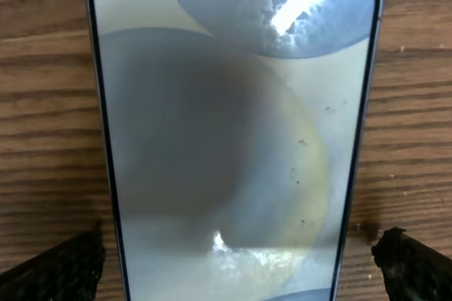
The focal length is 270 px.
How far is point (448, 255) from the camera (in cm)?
10.7
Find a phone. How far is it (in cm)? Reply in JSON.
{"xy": [233, 76], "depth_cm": 7.5}
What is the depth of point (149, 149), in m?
0.08
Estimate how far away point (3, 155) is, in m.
0.09
